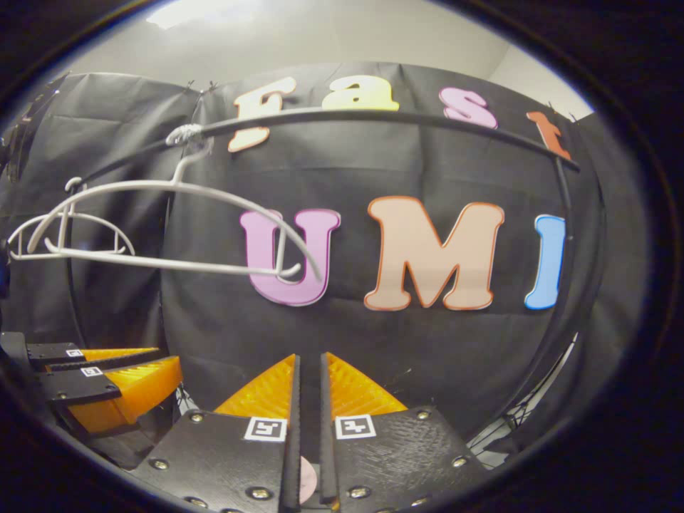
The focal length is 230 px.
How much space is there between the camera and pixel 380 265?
549mm

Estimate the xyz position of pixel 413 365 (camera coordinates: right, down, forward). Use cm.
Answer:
(20.9, 33.4, 54.2)

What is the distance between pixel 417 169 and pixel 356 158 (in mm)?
168

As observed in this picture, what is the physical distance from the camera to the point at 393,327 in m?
0.559

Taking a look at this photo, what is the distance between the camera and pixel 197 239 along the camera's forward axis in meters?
0.651

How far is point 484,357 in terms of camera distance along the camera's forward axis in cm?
50.9

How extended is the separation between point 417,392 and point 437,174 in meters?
0.690

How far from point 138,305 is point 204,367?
0.348 meters

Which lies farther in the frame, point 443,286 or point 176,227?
point 176,227

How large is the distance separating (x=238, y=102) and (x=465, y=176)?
2.982 feet

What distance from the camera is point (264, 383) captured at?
0.314ft

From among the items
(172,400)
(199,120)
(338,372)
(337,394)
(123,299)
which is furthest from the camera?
(199,120)

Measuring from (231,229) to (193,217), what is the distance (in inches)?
6.61

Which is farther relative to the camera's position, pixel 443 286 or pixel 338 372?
pixel 443 286

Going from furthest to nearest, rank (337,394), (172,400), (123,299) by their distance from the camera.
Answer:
1. (172,400)
2. (123,299)
3. (337,394)

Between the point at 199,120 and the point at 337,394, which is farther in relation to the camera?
the point at 199,120

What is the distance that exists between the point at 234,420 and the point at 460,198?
2.057 ft

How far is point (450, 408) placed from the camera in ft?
1.666

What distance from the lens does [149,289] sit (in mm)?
581

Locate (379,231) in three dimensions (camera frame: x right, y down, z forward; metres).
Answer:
(0.093, -0.068, 0.554)

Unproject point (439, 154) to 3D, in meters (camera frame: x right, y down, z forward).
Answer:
(0.284, -0.322, 0.539)

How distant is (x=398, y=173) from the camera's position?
546mm

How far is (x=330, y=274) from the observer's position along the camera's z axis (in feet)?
1.940
